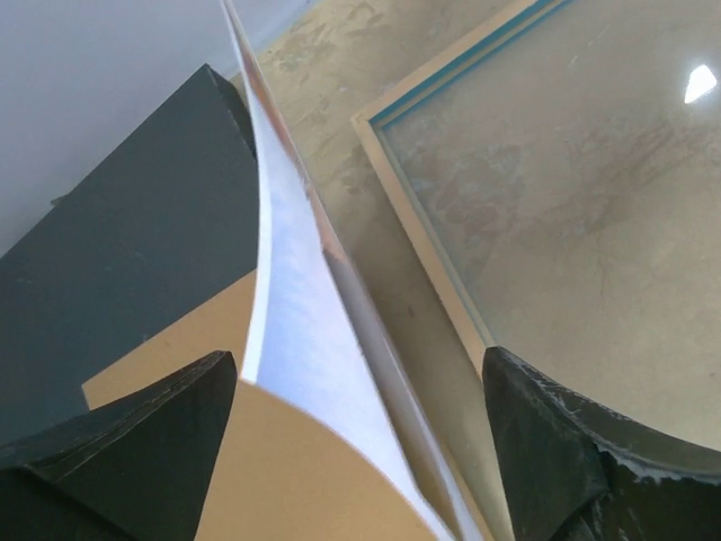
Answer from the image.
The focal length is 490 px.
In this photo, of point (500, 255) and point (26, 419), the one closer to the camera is point (500, 255).
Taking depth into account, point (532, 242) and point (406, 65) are 0.203 m apart.
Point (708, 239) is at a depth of 0.312 m.
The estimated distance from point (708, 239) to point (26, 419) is 0.650 m.
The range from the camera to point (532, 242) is 0.364 m.
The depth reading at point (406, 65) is 0.440 m.
